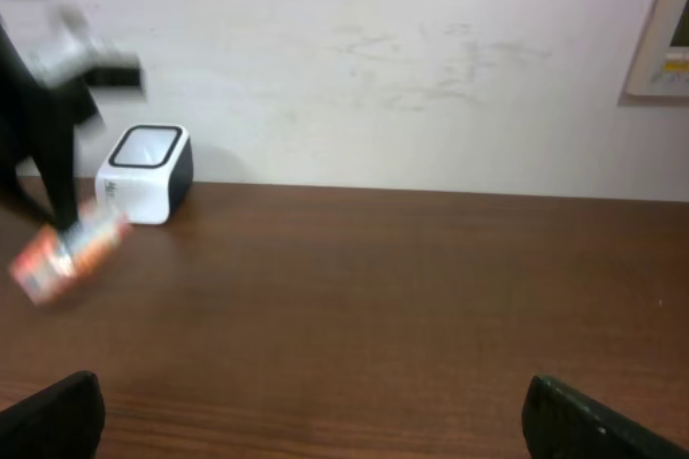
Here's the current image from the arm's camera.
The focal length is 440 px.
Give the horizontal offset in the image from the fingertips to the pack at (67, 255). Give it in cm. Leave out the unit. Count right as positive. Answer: -16.3
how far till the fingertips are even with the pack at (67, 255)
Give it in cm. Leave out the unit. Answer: 18.4
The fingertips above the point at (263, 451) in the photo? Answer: yes
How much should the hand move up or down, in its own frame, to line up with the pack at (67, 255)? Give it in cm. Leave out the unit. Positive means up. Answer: -6.0
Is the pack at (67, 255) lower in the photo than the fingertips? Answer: no
